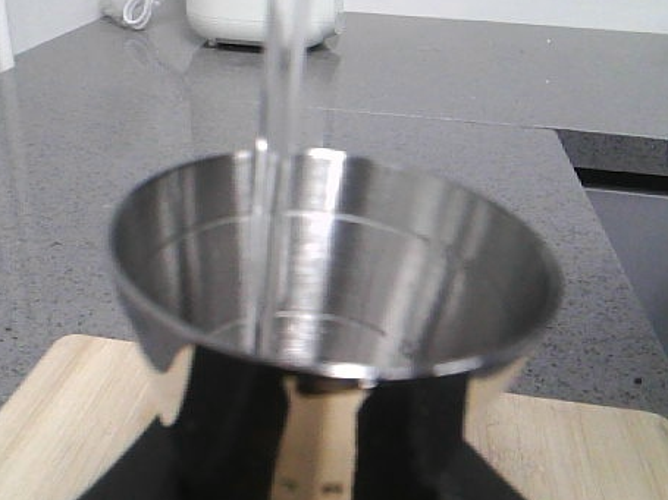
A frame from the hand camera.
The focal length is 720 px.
Is point 496,295 farther from the camera than point 103,477, or is it the other way around? Tell me briefly. -> Point 496,295 is deeper.
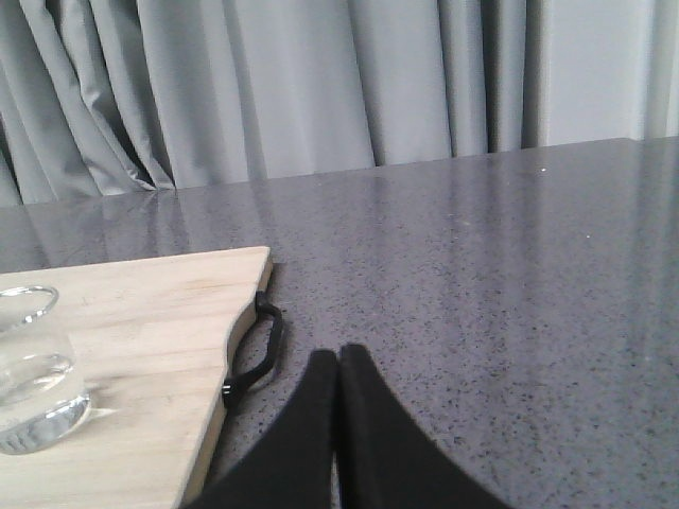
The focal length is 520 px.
Is point 183,134 farther from the camera than point 274,240, or is it the other way around? Tell me briefly. -> Point 183,134 is deeper.
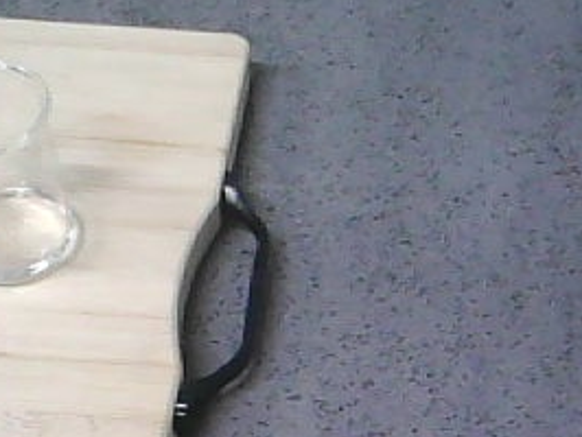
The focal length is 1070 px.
Is point 22,77 farther from the camera than point 423,193, or is it the other way around? Tell me briefly. -> Point 423,193 is deeper.
